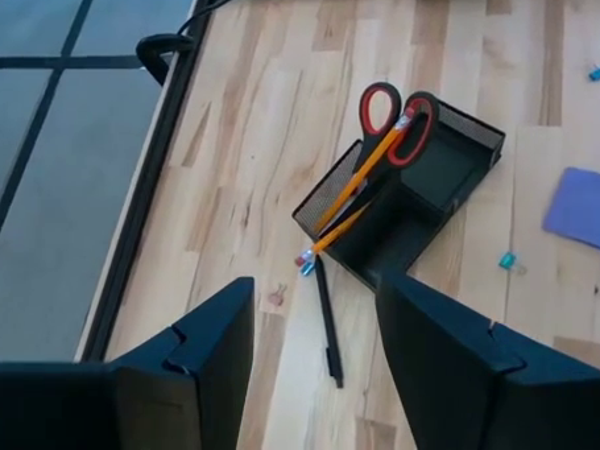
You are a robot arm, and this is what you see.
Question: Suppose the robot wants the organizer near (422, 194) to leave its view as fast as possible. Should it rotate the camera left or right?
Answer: left

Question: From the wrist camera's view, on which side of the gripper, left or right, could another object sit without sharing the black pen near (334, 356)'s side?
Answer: left

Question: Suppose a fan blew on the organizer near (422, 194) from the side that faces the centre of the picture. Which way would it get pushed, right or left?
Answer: right

